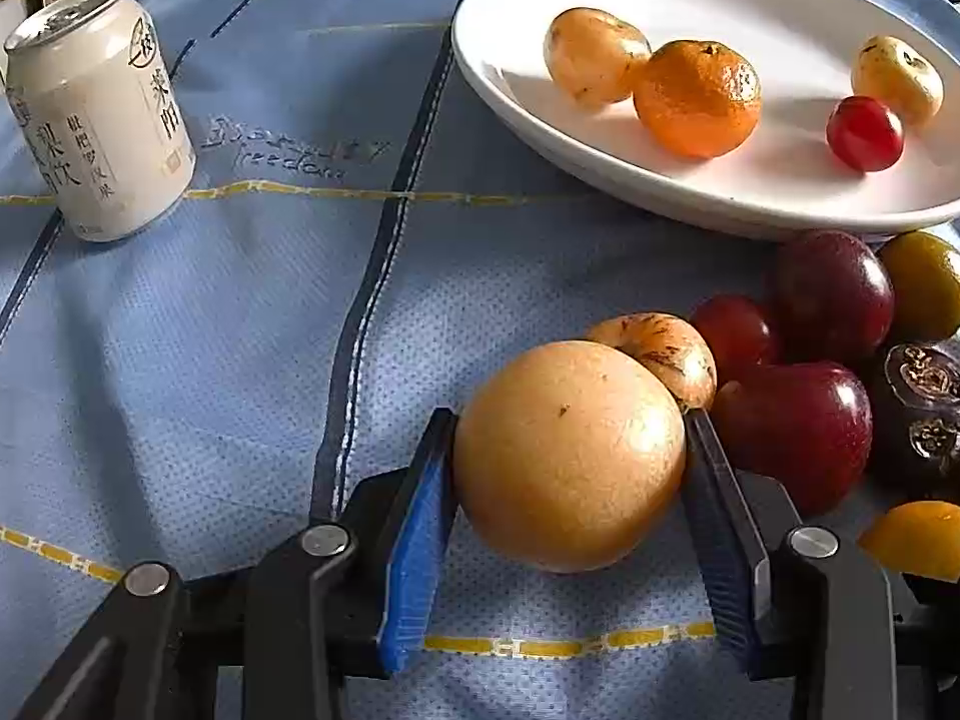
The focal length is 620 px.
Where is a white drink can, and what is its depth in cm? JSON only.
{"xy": [98, 117], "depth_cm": 16.1}
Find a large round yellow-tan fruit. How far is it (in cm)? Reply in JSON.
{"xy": [571, 443], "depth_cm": 9.9}
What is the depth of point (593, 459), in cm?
9.8
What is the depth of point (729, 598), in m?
0.078
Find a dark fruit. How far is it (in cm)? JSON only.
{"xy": [794, 425], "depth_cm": 12.6}
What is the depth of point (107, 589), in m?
0.109
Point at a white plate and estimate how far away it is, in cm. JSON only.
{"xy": [799, 27], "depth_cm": 32.8}
